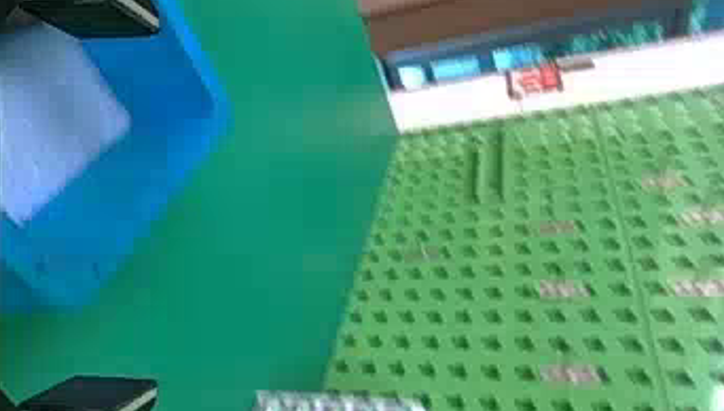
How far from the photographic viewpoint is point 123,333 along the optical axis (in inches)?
17.26

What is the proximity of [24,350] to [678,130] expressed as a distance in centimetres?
112.4

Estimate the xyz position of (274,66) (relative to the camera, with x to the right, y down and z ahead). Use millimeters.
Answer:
(-139, -220, 733)

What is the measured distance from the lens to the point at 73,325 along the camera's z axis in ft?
1.30

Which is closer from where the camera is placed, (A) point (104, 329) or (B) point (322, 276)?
(A) point (104, 329)

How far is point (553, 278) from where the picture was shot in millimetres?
764

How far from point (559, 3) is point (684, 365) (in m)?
2.12

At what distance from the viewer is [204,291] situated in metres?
0.54

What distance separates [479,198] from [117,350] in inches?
29.05

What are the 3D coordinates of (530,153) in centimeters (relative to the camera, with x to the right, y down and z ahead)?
(38.7, -11.9, 103.5)

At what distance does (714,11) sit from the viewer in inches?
118.65

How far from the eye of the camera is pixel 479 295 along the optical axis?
788 millimetres

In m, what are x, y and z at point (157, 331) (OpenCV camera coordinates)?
(-0.208, 0.129, 0.474)

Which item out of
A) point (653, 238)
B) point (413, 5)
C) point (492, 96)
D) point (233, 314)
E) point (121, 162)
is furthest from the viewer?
point (413, 5)

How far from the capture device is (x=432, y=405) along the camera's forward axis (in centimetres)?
67.0

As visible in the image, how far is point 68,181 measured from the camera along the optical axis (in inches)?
15.18

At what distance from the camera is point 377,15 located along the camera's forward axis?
2.47m

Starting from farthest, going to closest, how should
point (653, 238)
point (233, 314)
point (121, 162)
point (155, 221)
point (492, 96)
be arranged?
point (492, 96), point (653, 238), point (233, 314), point (155, 221), point (121, 162)

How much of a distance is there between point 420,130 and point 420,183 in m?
0.24

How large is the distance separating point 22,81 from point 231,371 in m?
0.38

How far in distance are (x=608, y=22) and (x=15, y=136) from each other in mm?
3501

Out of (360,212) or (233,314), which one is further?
(360,212)
